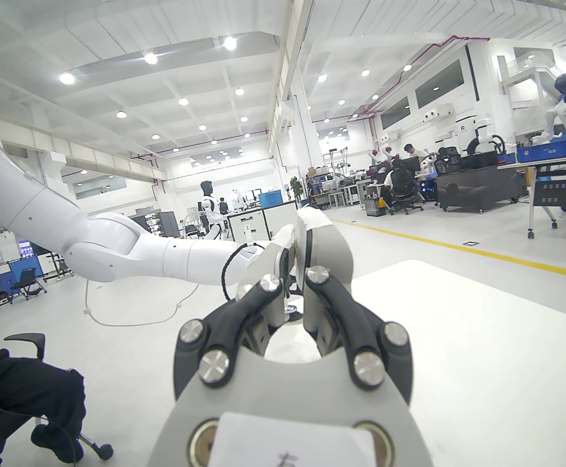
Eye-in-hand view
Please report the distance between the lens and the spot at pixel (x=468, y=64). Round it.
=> Around 465 centimeters.
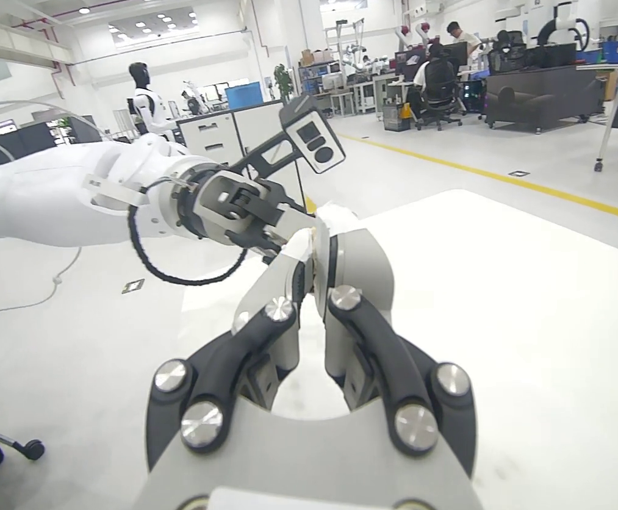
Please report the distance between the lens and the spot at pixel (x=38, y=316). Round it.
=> Around 186 centimeters.
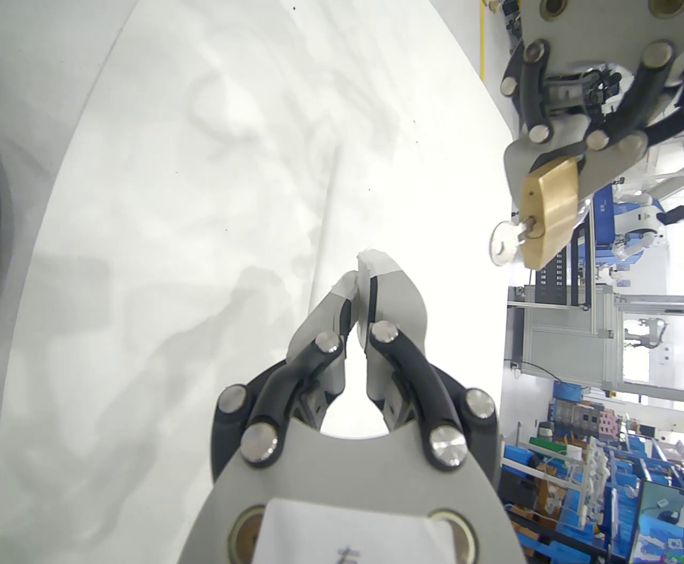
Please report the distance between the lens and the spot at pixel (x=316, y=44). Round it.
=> Around 19 centimeters.
